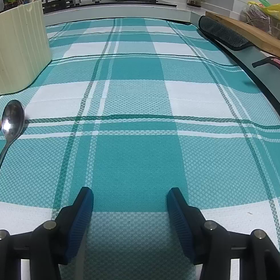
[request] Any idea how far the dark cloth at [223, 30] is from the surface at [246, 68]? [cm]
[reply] approximately 12.7 cm
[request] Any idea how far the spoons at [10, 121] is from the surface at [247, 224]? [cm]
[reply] approximately 23.4 cm
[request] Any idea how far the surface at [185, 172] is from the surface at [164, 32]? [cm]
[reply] approximately 41.2 cm
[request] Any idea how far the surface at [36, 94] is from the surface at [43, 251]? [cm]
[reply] approximately 21.2 cm
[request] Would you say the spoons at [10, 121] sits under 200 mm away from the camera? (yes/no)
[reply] yes
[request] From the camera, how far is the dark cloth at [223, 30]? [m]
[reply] approximately 0.318 m
